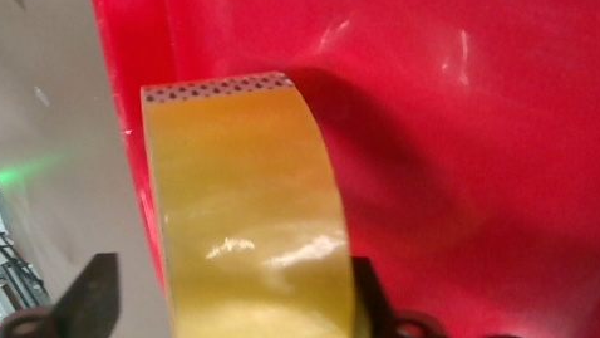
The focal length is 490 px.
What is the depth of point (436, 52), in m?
0.14
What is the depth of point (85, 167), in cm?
47.9
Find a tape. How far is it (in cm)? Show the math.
Position in the image: (249, 210)
Edge pixels: (162, 247), (344, 221)
Span in pixels = √((344 - 162)² + (247 - 221)²) = 184 px
Real span ≈ 4.9 cm
Distance from the camera = focal length · real span / span in pixels = 490 · 4.9 / 184 = 13.0 cm
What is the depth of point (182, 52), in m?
0.25
